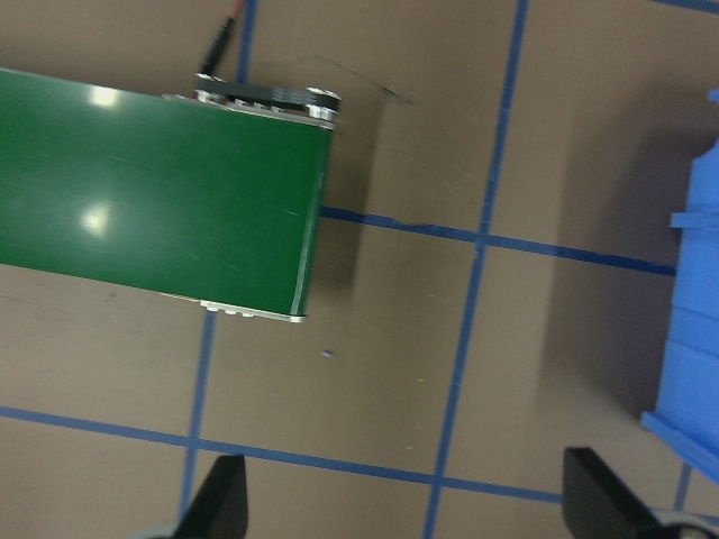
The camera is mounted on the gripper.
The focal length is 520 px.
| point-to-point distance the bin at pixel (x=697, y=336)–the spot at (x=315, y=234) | 335 millimetres. |
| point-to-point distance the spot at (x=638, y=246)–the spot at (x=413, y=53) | 274 millimetres. |
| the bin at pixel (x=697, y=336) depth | 442 millimetres. |
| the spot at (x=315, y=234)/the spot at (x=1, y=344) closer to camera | The spot at (x=315, y=234). |
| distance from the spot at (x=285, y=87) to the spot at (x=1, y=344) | 361 millimetres. |
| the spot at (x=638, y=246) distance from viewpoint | 486 millimetres. |
